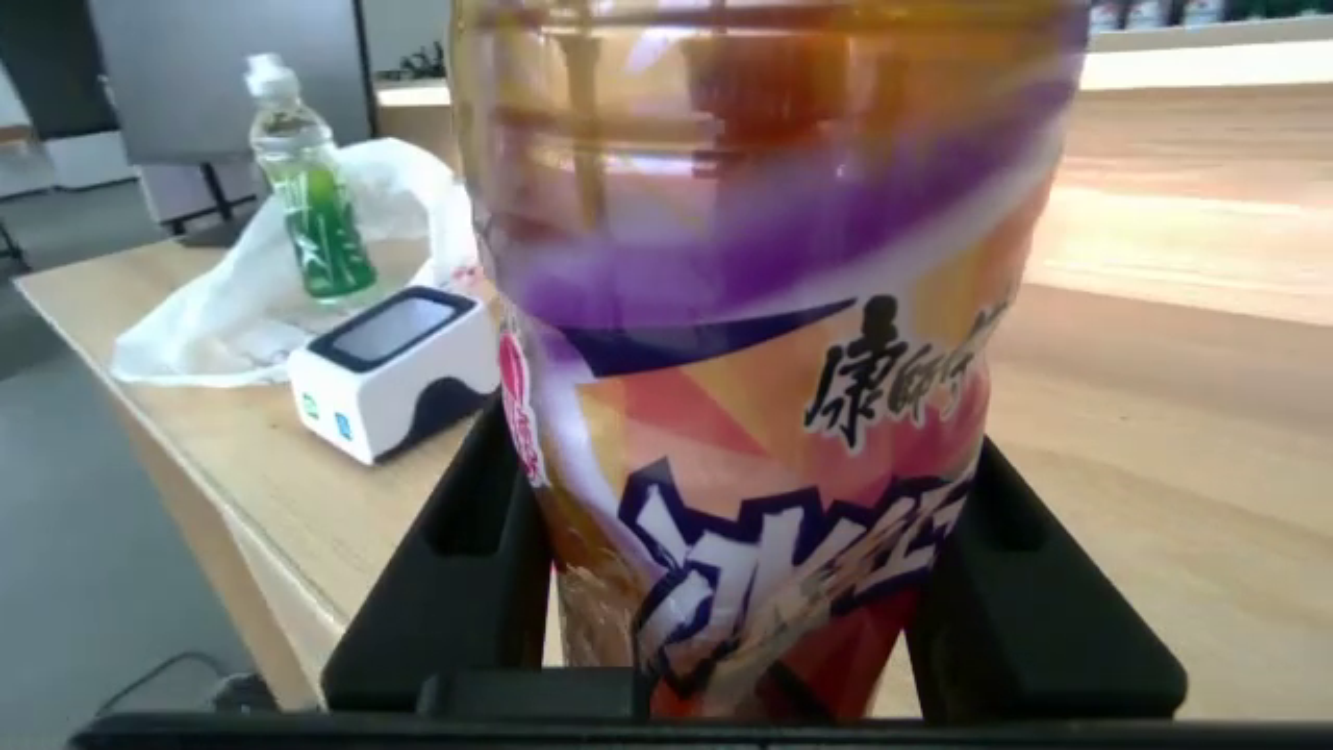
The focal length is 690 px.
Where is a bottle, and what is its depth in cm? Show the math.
Location: (294, 144)
Opposite edges: (271, 187), (335, 163)
Size in the image = sqrt((335 - 271)**2 + (187 - 163)**2) = 68 px
Physical size ~ 6.1 cm
Distance from the camera = focal length * physical size / size in the image = 690 * 6.1 / 68 = 61.9 cm
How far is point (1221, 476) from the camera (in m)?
0.317
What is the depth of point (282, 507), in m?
0.407
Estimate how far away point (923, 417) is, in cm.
6.9
